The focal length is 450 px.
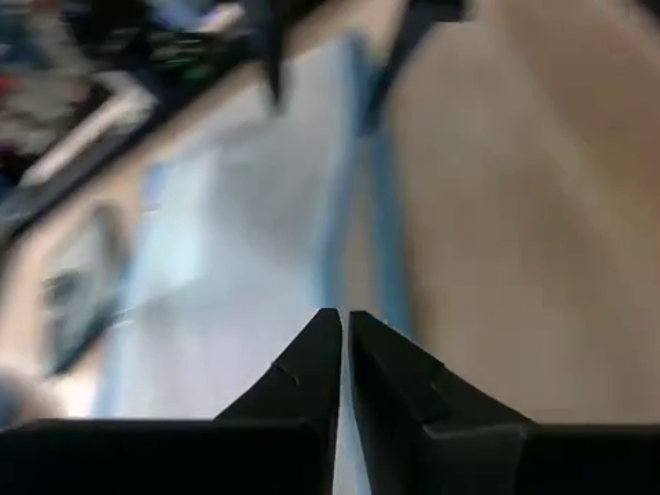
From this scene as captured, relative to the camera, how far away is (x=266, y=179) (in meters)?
0.34

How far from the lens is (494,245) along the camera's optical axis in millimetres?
216

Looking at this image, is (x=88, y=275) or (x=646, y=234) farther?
(x=88, y=275)

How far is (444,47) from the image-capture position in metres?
0.30

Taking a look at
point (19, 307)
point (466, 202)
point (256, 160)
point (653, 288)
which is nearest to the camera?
point (653, 288)

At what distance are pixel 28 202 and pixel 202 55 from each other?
14.76 inches

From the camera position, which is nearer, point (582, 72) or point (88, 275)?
point (582, 72)

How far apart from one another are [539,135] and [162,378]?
10.89 inches

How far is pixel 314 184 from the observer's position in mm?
310

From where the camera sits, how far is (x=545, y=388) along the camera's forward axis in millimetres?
176

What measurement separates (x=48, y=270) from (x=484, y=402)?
0.56 meters

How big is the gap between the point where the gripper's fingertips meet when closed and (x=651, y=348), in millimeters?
124

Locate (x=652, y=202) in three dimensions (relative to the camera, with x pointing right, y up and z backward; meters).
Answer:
(0.129, 0.018, -0.186)

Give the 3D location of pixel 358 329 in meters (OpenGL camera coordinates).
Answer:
(0.006, -0.017, -0.092)

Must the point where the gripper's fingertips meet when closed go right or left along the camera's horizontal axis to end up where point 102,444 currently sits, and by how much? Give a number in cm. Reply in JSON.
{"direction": "left", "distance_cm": 2.1}

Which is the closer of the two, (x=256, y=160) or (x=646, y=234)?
(x=646, y=234)

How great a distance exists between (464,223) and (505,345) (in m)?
0.07

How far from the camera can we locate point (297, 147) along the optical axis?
0.34 m

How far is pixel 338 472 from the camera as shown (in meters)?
0.20

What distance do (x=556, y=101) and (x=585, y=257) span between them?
0.296 feet

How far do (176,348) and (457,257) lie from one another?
205 millimetres

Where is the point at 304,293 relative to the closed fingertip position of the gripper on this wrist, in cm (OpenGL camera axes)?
(-1.9, -0.8, -15.9)

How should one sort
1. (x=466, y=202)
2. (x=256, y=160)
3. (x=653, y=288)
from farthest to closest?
(x=256, y=160)
(x=466, y=202)
(x=653, y=288)

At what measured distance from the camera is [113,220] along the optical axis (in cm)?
47.1

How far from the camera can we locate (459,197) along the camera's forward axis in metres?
0.24

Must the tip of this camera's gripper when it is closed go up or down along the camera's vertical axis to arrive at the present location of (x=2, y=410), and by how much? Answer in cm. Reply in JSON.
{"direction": "down", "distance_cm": 12.8}

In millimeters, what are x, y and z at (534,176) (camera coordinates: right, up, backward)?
(98, 34, -220)
